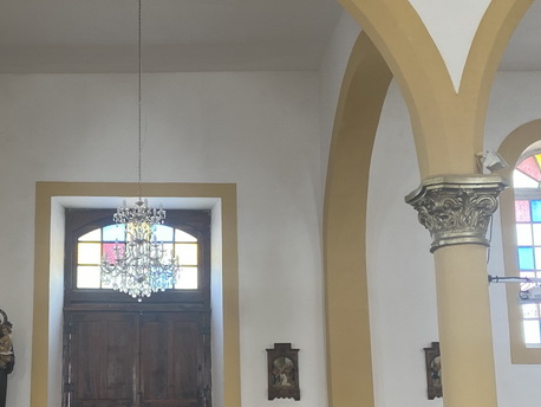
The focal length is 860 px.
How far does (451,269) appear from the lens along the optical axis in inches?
219

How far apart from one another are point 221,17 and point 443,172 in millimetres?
3644

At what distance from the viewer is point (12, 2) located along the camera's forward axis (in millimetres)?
8020

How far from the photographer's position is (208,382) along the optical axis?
918cm

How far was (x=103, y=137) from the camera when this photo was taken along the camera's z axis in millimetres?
9253

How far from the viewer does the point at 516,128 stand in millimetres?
9811

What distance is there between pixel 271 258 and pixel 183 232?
1.20m

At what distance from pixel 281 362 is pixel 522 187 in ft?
11.2

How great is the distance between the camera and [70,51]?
8945 millimetres

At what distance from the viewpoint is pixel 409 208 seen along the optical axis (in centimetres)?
932

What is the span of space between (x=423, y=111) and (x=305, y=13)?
10.4 feet

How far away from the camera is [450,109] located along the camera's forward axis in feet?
18.6

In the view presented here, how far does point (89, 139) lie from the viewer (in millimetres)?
9236

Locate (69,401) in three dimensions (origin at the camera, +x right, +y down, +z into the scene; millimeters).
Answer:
(-2143, 2107, 8897)

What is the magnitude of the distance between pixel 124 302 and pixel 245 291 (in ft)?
4.60

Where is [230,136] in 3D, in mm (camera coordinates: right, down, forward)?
(-437, -713, 9404)

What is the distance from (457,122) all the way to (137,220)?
2.92 meters

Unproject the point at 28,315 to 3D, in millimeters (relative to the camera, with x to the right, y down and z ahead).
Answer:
(-2475, 1139, 8583)
